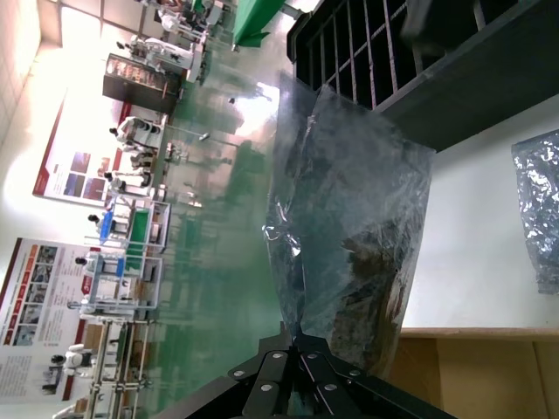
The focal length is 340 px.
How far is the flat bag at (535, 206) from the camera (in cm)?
36.8
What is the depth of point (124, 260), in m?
6.067
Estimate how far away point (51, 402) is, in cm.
598.2
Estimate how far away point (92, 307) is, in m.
5.894
